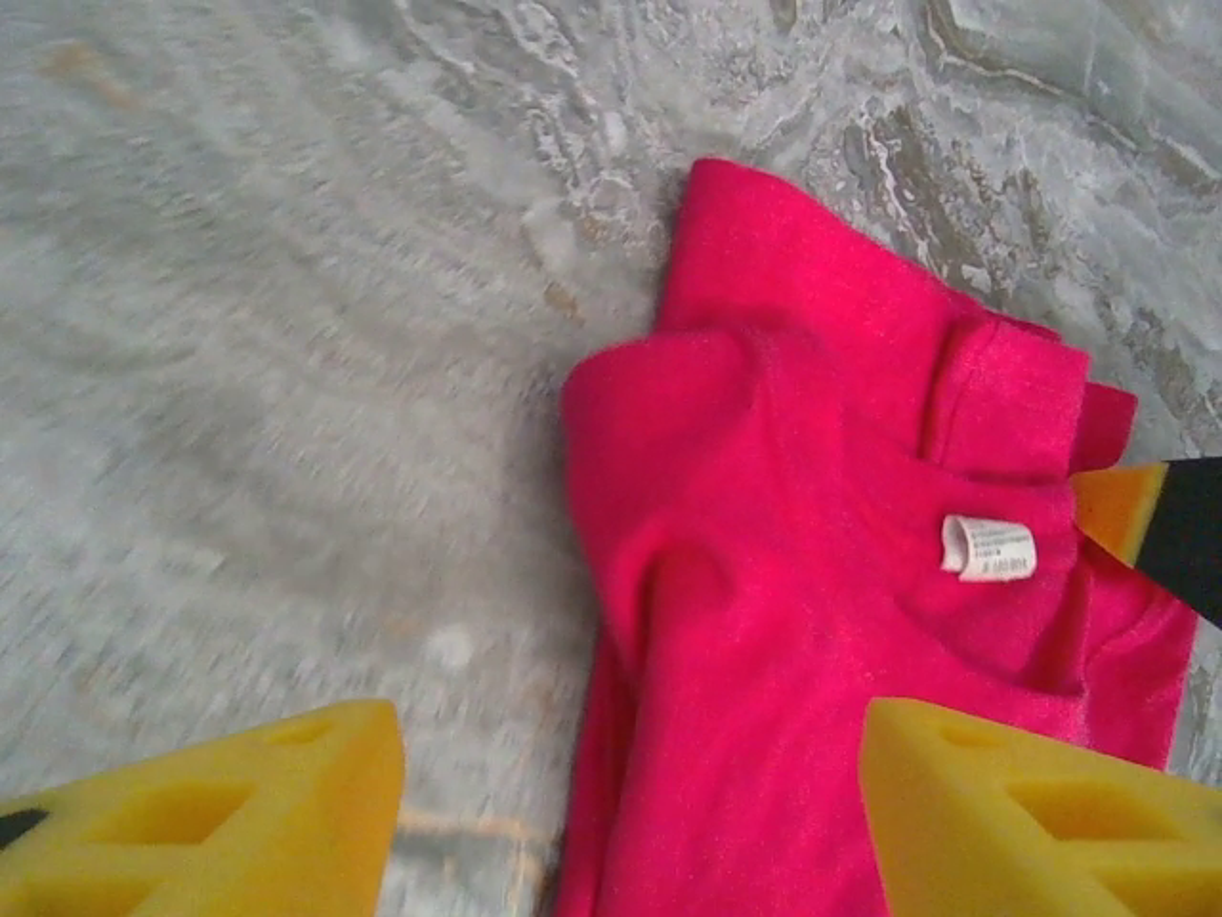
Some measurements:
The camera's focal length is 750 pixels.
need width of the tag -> About 1.8 cm
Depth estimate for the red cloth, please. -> About 17.4 cm
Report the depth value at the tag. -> About 22.3 cm
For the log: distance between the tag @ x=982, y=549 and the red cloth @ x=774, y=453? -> About 9.2 cm
